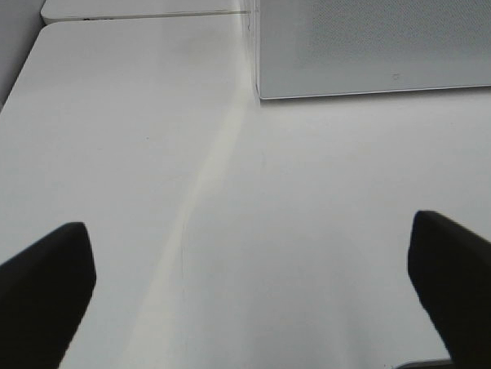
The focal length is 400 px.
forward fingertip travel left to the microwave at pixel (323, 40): 39 cm.
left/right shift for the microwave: 9 cm right.
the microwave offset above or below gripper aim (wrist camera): 4 cm up.
